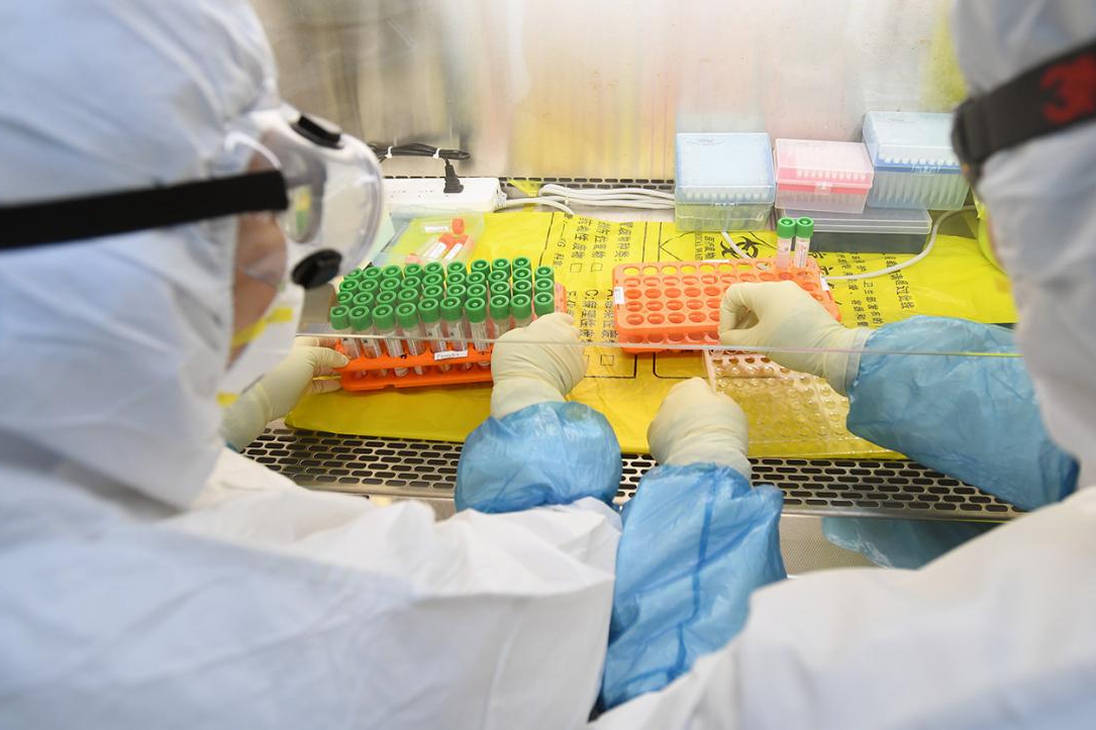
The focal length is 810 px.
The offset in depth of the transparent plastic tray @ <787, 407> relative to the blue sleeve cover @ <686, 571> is 25.4cm.
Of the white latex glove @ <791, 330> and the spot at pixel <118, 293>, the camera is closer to the spot at pixel <118, 293>.
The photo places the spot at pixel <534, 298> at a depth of 97.1cm.
